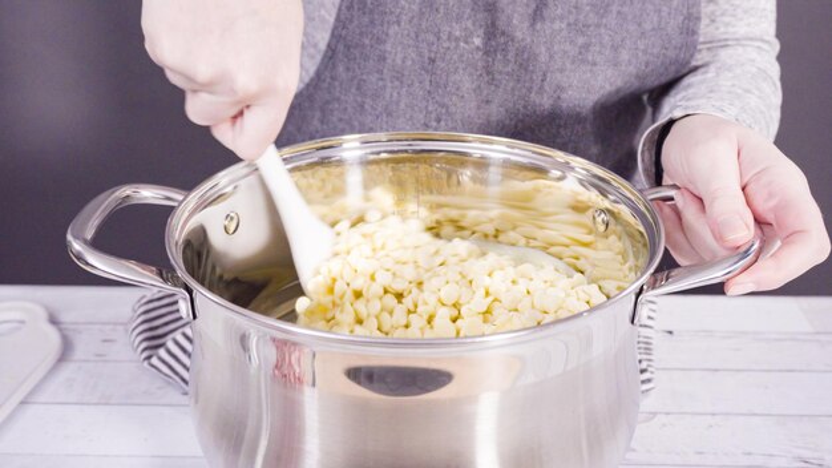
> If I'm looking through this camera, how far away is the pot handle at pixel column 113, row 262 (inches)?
23.9
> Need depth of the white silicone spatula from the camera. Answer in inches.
28.0
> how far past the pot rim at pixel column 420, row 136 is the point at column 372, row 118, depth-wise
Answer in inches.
7.7
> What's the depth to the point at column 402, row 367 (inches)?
21.5
